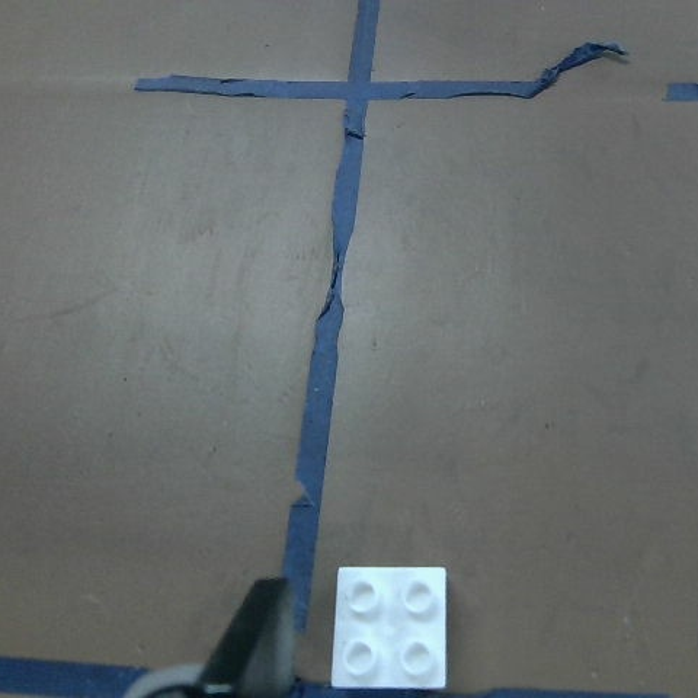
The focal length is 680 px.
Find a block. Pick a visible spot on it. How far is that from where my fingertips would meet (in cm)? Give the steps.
Where the fingertips would meet: pixel (493, 592), depth ≈ 16.0 cm
Block: pixel (390, 618), depth ≈ 19.4 cm
Ahead = object depth - fingertip depth = 19.4 - 16.0 = 3.4 cm
Right of the fingertips ≈ -2.7 cm
Down from the fingertips ≈ 2.0 cm
Distance = √(ahead² + right² + down²) = √(3.4² + (-2.7)² + 2.0²) = 4.8 cm
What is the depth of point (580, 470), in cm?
23.0
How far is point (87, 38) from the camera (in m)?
0.322
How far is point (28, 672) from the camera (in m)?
0.210
